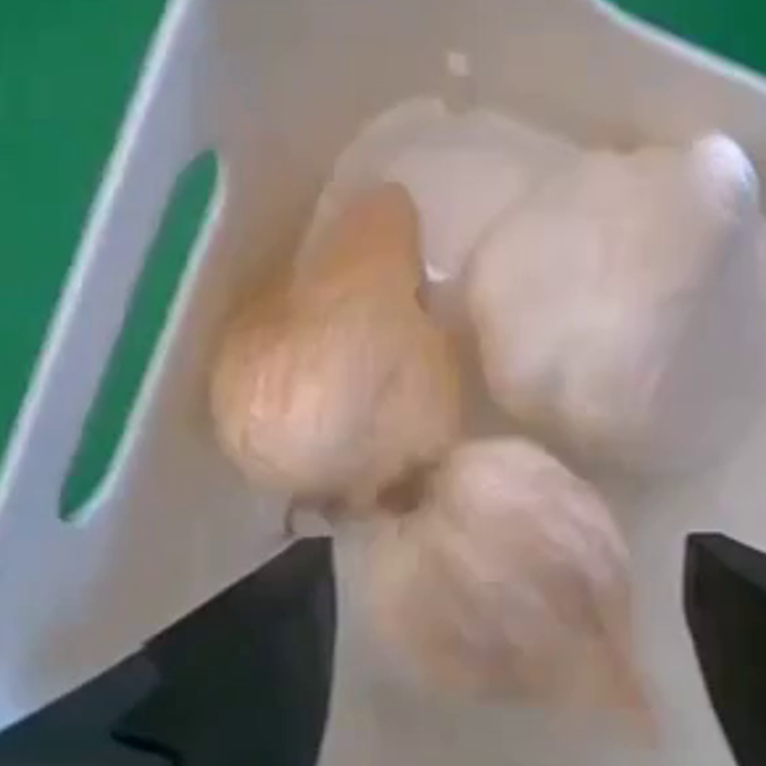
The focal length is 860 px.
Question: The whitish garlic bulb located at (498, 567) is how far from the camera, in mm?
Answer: 134 mm.

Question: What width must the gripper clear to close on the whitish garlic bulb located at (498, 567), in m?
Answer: 0.044 m.

